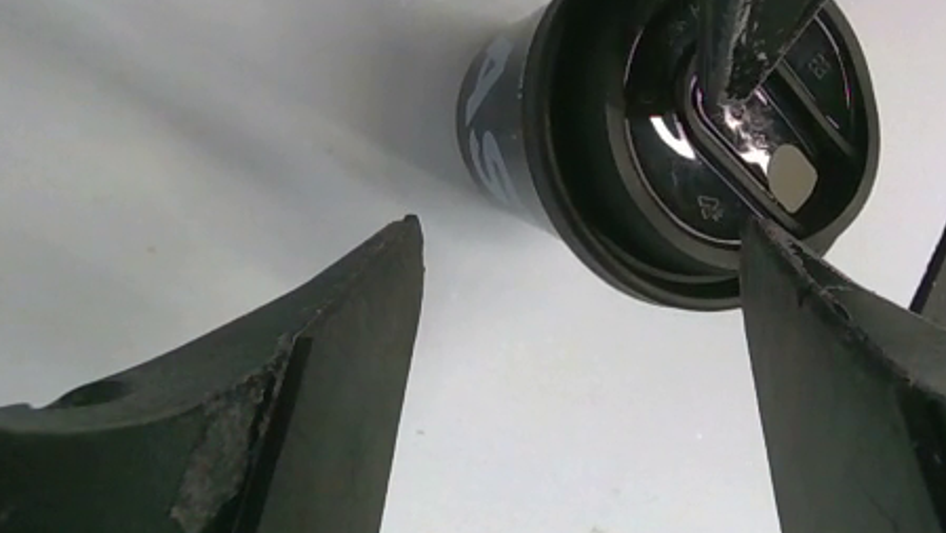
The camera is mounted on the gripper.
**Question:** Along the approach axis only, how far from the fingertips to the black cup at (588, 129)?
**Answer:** roughly 34 mm

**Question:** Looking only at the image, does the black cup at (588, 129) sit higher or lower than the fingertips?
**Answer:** higher

